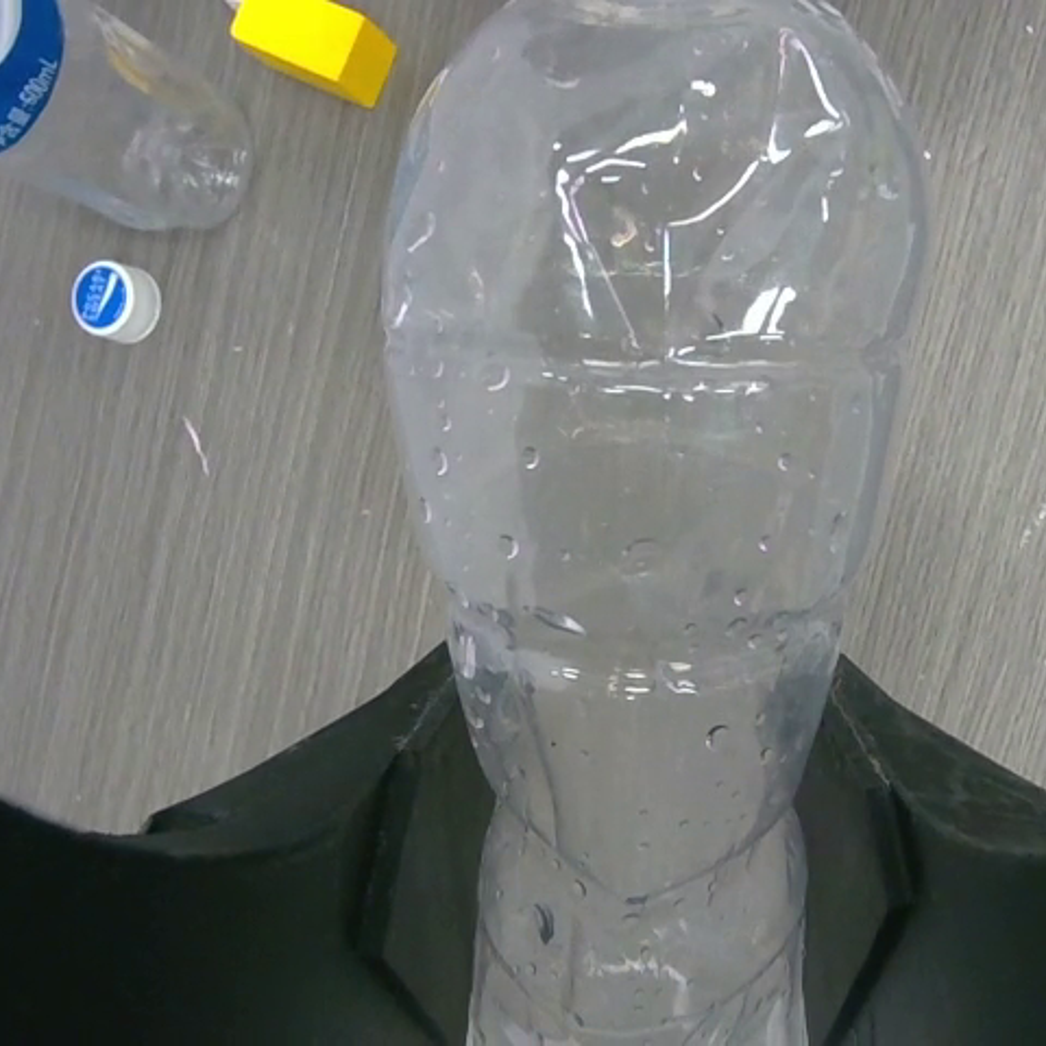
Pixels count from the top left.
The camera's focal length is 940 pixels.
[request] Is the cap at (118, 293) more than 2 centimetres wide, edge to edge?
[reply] yes
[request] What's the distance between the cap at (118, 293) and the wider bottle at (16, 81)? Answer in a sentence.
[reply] I'd say 11.3 centimetres.
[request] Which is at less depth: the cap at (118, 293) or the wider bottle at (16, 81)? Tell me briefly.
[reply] Looks like the wider bottle.
